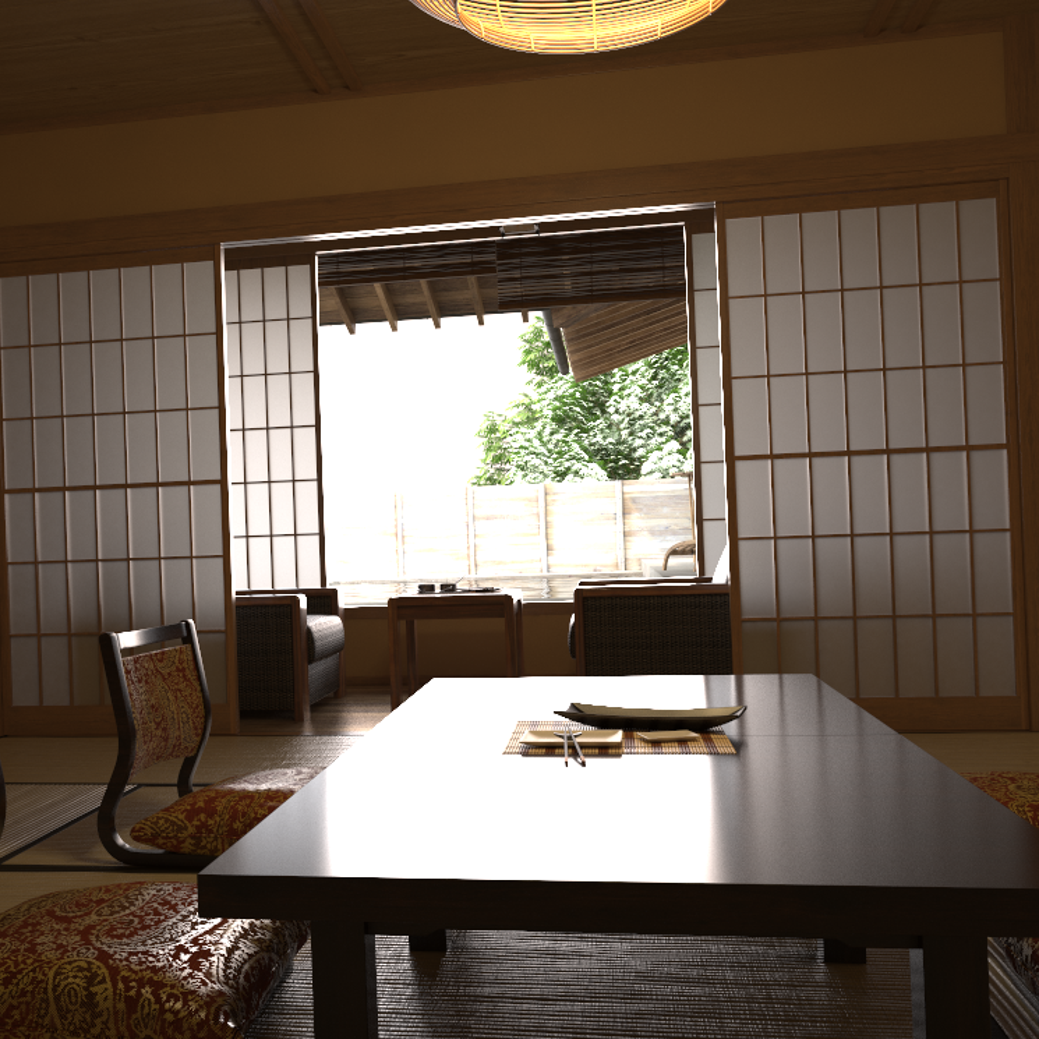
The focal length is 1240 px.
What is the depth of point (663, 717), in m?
2.38
